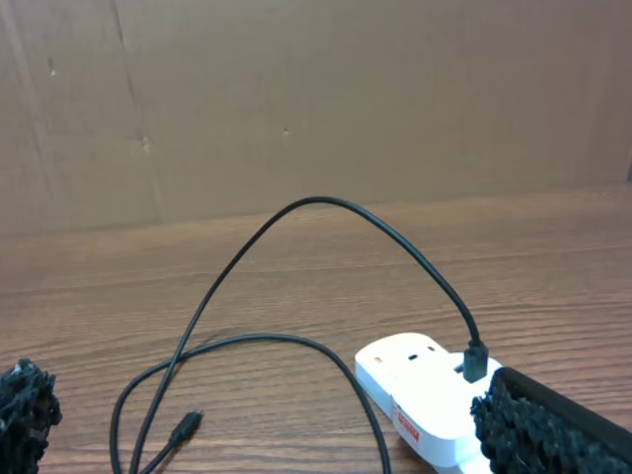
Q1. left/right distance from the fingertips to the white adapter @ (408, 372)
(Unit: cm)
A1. Something like 8.7 cm right.

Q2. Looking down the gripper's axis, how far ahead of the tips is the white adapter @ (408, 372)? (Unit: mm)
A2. Something like 149 mm.

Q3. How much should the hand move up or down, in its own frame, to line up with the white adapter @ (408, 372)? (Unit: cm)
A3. Move 13.3 cm down.

